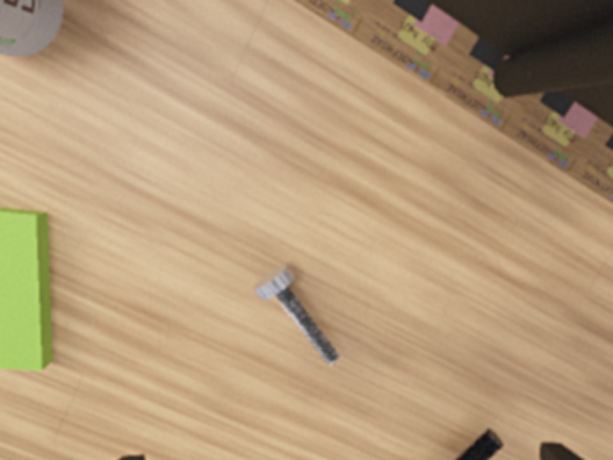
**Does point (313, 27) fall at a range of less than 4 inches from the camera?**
No

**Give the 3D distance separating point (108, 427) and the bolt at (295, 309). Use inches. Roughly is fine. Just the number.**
5

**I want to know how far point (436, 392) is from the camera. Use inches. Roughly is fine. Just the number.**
9

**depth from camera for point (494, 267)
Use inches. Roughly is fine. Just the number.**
8

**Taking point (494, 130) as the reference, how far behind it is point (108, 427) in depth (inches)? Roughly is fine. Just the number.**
2

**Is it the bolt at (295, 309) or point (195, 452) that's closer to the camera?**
bolt at (295, 309)

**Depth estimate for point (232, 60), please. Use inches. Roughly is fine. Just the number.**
8

